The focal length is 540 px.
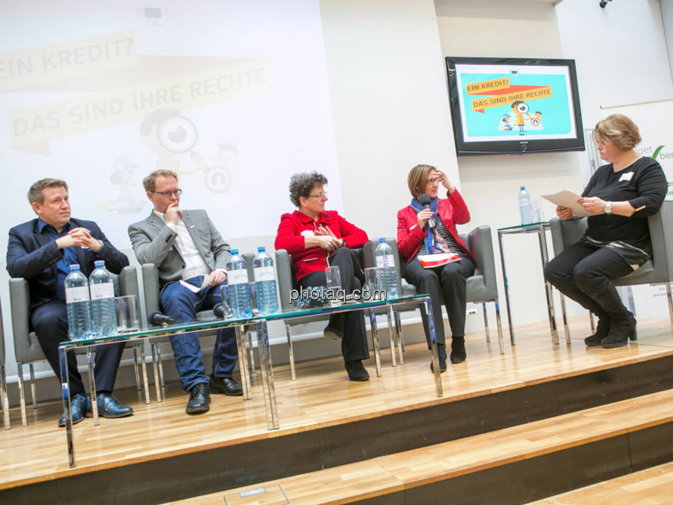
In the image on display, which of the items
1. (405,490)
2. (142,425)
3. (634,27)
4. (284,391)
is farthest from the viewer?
(634,27)

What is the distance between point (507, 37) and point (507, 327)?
7.79ft

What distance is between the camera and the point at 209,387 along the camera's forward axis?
2.88 meters

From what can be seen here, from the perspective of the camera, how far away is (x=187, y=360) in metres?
2.40

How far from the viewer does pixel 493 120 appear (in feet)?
13.8

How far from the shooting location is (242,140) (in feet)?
11.8

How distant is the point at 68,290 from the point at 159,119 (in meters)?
1.71

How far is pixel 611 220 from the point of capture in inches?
108

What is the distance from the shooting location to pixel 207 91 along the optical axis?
3.54m

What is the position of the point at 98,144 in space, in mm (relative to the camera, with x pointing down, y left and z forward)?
(-655, 1453, 3323)

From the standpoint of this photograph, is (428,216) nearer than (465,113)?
Yes

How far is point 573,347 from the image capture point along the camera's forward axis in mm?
2832

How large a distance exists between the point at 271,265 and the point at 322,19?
92.3 inches

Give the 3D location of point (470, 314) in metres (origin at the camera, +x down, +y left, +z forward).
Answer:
(0.47, -1.02, 4.09)

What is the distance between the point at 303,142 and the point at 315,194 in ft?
2.86

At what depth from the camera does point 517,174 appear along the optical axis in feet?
14.3

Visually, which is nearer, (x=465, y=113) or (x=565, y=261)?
(x=565, y=261)

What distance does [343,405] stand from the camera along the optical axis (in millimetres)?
2129

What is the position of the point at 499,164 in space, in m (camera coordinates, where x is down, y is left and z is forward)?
(-0.71, -1.30, 4.31)

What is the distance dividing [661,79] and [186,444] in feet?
17.4

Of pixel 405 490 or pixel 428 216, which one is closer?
pixel 405 490

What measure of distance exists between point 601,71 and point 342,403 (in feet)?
13.7

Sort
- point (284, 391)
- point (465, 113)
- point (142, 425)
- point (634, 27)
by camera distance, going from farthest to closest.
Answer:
point (634, 27)
point (465, 113)
point (284, 391)
point (142, 425)
